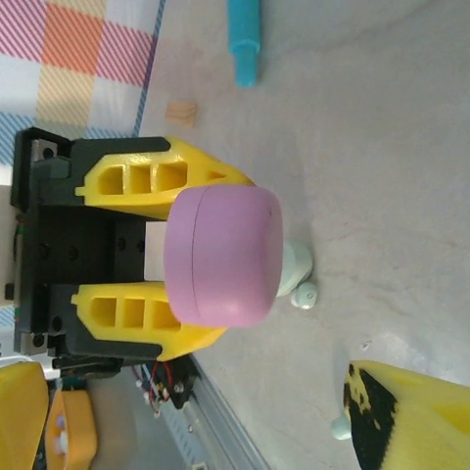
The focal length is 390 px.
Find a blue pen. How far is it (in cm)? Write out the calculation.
Pixel: (248, 36)
Opposite edges: (228, 43), (259, 43)
Size in the image = 259 - 228 = 31 px
Real size: about 3.1 cm
Distance = focal length * real size / size in the image = 390 * 3.1 / 31 = 39.0 cm
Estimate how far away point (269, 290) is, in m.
0.104
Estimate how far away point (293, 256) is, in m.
0.303
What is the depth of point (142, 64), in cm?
67.6
